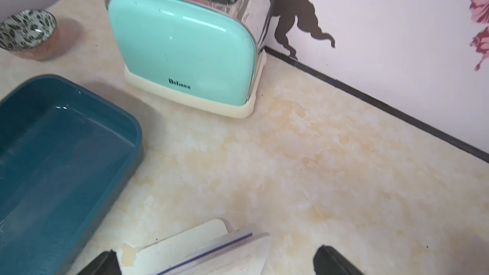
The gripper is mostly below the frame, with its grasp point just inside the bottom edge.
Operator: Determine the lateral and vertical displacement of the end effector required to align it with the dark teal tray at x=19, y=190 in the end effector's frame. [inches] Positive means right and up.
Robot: [-13.2, -5.7]
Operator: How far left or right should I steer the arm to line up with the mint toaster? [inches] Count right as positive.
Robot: -1.6
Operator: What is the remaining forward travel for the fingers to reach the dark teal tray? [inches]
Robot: 8.8
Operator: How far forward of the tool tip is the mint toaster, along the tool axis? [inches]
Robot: 10.7
